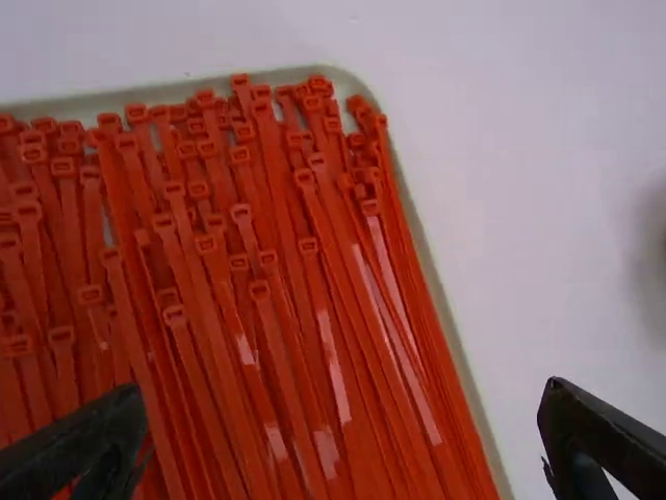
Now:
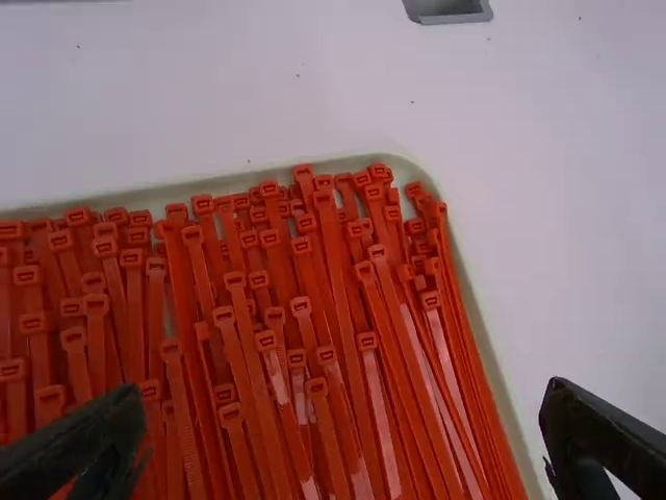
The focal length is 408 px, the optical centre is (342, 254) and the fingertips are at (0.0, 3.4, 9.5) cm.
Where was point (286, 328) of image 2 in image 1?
[227, 235]
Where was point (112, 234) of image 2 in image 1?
[41, 143]
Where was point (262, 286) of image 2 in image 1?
[202, 196]
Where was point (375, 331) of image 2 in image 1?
[316, 237]
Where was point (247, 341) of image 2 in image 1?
[188, 247]
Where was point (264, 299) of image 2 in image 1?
[205, 207]
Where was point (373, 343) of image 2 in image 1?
[314, 247]
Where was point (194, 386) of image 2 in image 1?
[136, 290]
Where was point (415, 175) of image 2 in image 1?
[355, 88]
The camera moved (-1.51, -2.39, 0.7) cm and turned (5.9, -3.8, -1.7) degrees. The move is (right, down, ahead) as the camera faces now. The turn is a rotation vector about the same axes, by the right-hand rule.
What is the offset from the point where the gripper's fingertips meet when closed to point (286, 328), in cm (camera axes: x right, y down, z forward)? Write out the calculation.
In image 1: (227, 235)
Lens distortion: small
Corrected for the turn = (227, 235) rotated by (-5.9, 3.8, 1.7) degrees = (256, 274)
Disparity in y = 274 - 328 = -54 px
Pixels from centre = 274 - 254 = 20 px
Depth = (focal length * move down - pixels from centre * move ahead) / disparity = (408 * (-2.39) - 20 * 0.7) / (-54) = (-975.12 - 14) / (-54) = -989.12 / (-54) = 18.3 cm
Right of the camera = (x - centre x) * depth / focal length = (286 - 342) * 18.3 / 408 = -2.5 cm
Down from the camera = (y - centre y) * depth / focal length = (328 - 254) * 18.3 / 408 = 3.3 cm
From the fingertips = (right, down, depth) - fingertips = (-2.5, 3.3, 18.3) - (0.0, 3.4, 9.5) = (-2.5, -0.1, 8.8) cm
If I closed now, would that point be between the fingertips? no
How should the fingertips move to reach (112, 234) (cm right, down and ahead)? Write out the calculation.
In image 1: (41, 143)
Lens distortion: small
Corrected for the turn = (41, 143) rotated by (-5.9, 3.8, 1.7) degrees = (90, 183)
Disparity in y = 183 - 234 = -51 px
Pixels from centre = 183 - 254 = -71 px
Depth = (focal length * move down - pixels from centre * move ahead) / disparity = (408 * (-2.39) - (-71) * 0.7) / (-51) = (-975.12 - (-49.7)) / (-51) = -925.42 / (-51) = 18.1 cm
Right of the camera = (x - centre x) * depth / focal length = (112 - 342) * 18.1 / 408 = -10.2 cm
Down from the camera = (y - centre y) * depth / focal length = (234 - 254) * 18.1 / 408 = -0.9 cm
From the fingertips = (right, down, depth) - fingertips = (-10.2, -0.9, 18.1) - (0.0, 3.4, 9.5) = (-10.2, -4.3, 8.6) cm
If I closed now, would that point be between the fingertips? no
